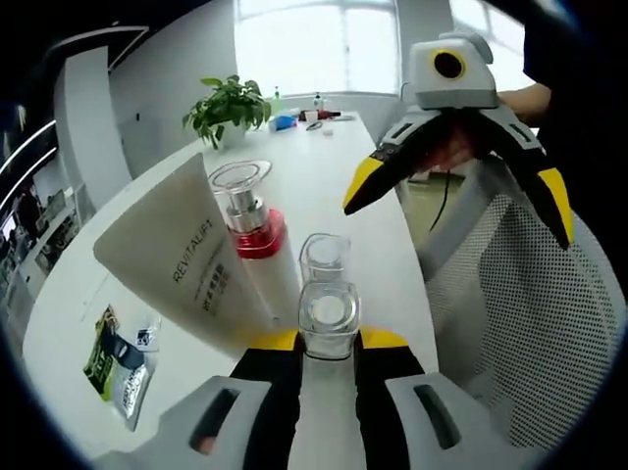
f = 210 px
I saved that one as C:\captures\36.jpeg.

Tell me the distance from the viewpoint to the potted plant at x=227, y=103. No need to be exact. Roughly 64 centimeters.
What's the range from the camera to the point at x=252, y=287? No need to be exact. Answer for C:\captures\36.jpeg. It's roughly 11 centimeters from the lens.
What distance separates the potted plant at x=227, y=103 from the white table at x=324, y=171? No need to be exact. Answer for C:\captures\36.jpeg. The distance is about 53 centimeters.
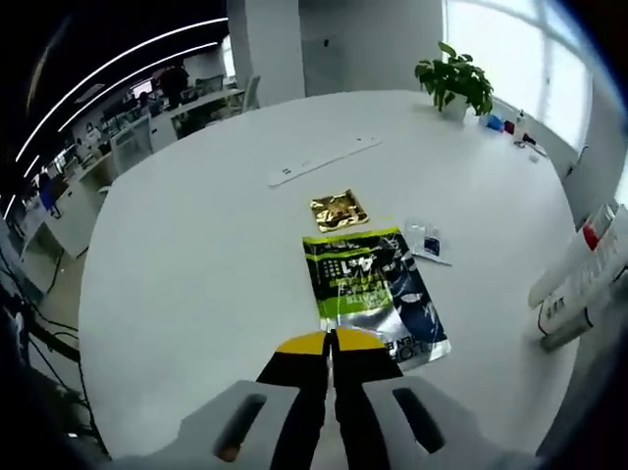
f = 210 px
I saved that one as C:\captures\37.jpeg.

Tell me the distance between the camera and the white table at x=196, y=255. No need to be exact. 23 centimeters, roughly.
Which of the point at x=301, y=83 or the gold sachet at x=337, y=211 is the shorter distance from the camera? The closer one is the gold sachet at x=337, y=211.
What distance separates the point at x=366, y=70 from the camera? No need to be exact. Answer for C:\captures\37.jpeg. That's 205 centimeters.
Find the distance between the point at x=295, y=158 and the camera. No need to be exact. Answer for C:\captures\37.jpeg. The point at x=295, y=158 sits about 38 centimeters away.
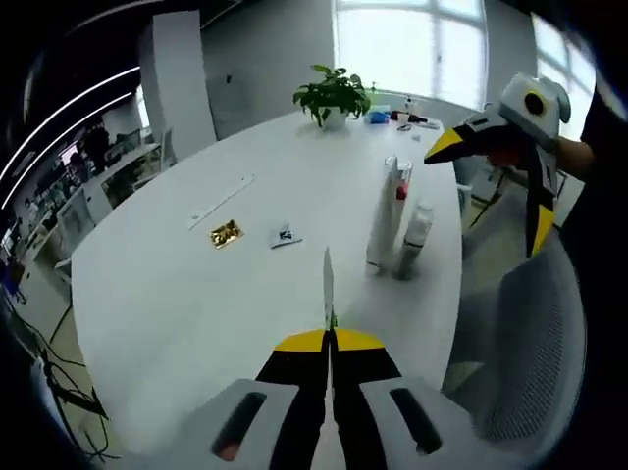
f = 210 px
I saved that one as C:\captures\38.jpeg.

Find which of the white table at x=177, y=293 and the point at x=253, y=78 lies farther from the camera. It would be the point at x=253, y=78.
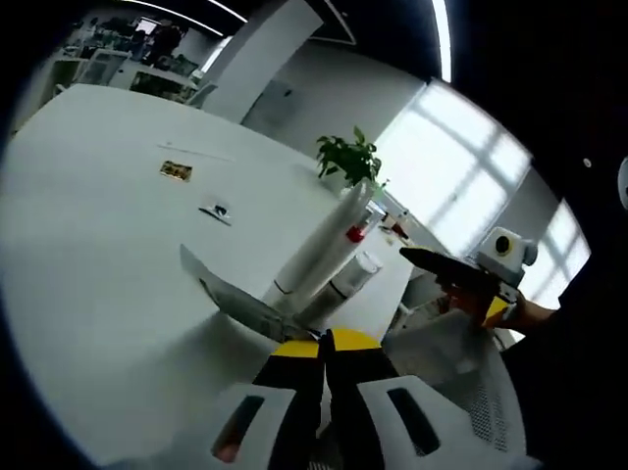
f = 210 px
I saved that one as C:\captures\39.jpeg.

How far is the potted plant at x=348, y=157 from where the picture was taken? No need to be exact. Around 95 centimeters.
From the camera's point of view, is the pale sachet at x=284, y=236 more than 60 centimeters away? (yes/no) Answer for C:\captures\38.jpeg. No.
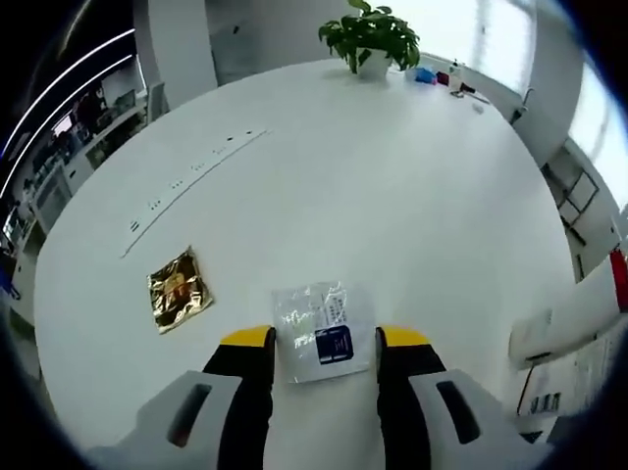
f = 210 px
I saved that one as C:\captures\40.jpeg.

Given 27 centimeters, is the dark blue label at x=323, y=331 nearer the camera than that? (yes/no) Yes.
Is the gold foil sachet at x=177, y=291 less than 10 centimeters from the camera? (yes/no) No.
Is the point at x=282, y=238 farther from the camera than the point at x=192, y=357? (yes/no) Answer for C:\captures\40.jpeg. Yes.
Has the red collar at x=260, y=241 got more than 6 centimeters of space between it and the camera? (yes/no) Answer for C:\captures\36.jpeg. Yes.
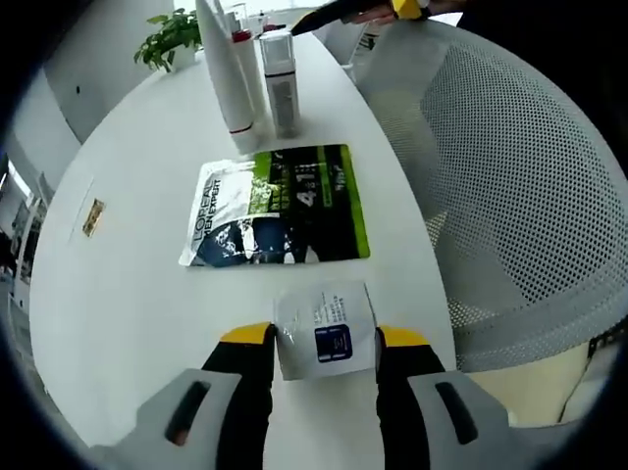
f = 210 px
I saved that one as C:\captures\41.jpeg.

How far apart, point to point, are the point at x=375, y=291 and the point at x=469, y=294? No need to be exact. I get 9 centimeters.
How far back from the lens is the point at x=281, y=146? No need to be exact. Looks like 21 centimeters.
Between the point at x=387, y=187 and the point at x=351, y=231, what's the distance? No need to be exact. Estimated: 6 centimeters.
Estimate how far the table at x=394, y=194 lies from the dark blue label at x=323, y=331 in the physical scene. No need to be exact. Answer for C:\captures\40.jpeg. They're about 15 centimeters apart.
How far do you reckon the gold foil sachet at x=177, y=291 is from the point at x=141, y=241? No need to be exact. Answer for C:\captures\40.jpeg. Roughly 10 centimeters.
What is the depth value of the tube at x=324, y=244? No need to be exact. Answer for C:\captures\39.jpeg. Roughly 21 centimeters.
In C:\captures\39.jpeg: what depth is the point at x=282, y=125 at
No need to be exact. About 294 centimeters.
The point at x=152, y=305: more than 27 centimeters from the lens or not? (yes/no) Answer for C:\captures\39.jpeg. No.
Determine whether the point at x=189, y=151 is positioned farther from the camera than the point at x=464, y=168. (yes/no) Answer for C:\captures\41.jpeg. Yes.
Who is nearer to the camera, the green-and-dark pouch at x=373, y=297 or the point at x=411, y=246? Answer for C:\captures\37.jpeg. The green-and-dark pouch at x=373, y=297, I think.
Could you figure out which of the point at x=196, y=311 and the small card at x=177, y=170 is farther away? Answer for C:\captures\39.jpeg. The small card at x=177, y=170 sits farther back.
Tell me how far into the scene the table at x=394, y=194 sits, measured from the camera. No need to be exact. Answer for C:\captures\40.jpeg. Maybe 21 centimeters.
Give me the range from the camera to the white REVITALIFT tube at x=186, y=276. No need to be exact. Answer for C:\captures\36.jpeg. I'd say 6 centimeters.
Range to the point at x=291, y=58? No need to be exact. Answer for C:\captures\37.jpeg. 199 centimeters.
